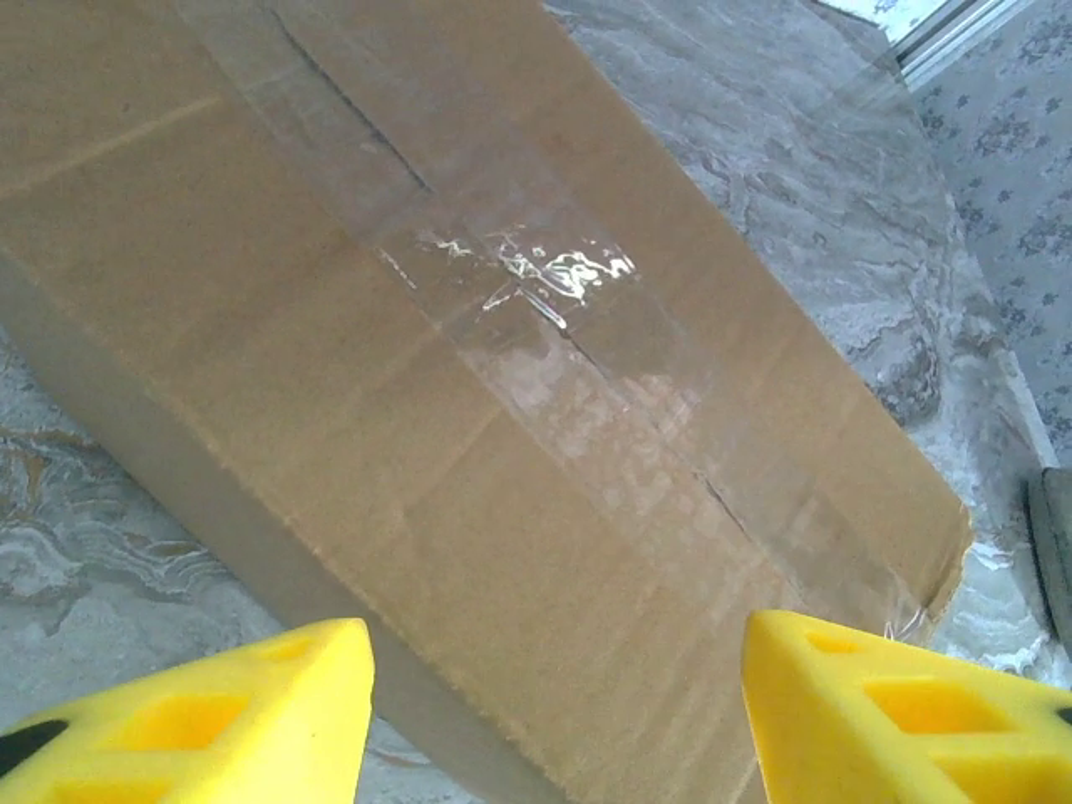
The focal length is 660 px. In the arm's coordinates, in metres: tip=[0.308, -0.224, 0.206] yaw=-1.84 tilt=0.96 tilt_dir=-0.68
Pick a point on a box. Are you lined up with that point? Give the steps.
Box: at (501, 335)
Where the gripper would land if it went straight down: (479, 656)
Gap right in the picture ≈ 0.000 m
Gap up in the picture ≈ 0.061 m
Picture right, in the arm's axes = (cos(yaw), sin(yaw)) = (cos(-1.84), sin(-1.84)) = (-0.266, -0.964)
Picture up, in the arm's axes = (-sin(yaw), cos(yaw)) = (0.964, -0.266)
Move = gap right · picture right + gap up · picture up = 0.000 · (-0.266, -0.964) + 0.061 · (0.964, -0.266) = (0.059, -0.016) m
Goal = tip + move = (0.308, -0.224) + (0.059, -0.016) = (0.367, -0.240) m
Length of the move = √(0.059² + (-0.016)²) = 0.061 m
Lined up (within 0.02 m)? 0.061 ≥ 0.02, so no
